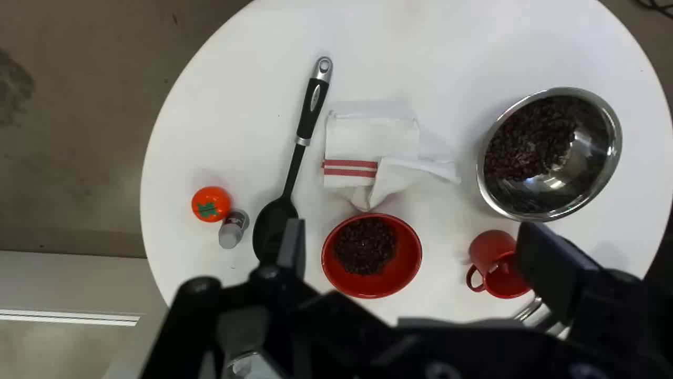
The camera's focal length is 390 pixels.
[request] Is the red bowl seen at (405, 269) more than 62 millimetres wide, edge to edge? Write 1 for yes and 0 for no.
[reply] 1
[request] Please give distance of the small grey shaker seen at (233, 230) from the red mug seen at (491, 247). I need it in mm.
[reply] roughly 394 millimetres
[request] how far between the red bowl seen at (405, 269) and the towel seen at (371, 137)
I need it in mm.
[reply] 214 millimetres
